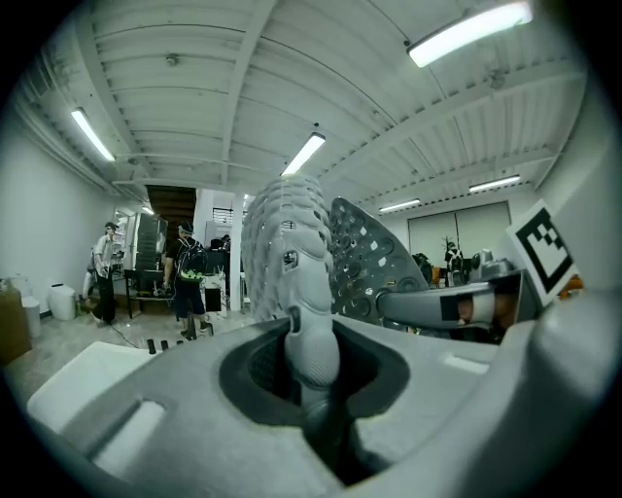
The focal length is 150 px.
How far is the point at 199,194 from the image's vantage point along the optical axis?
289.7 cm

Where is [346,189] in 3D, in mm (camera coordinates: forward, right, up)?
(3602, 913, 1456)

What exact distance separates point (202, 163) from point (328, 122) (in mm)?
2434

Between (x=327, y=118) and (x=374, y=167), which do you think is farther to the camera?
(x=374, y=167)

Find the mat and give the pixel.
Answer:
(292, 263)

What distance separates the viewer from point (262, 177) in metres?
3.023

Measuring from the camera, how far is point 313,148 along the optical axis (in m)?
1.734

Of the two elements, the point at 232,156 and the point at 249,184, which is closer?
the point at 232,156

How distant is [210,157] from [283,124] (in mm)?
1523

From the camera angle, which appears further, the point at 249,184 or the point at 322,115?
the point at 249,184

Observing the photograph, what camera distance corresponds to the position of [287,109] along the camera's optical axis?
1394mm

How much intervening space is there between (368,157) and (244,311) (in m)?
3.688

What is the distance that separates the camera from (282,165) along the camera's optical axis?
103.18 inches

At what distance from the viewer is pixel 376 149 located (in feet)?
5.968

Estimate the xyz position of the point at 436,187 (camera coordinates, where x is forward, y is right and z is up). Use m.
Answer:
(2.584, 2.824, 1.313)

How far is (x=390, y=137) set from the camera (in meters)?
1.603

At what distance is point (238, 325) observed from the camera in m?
2.199

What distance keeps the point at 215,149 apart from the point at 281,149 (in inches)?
44.77
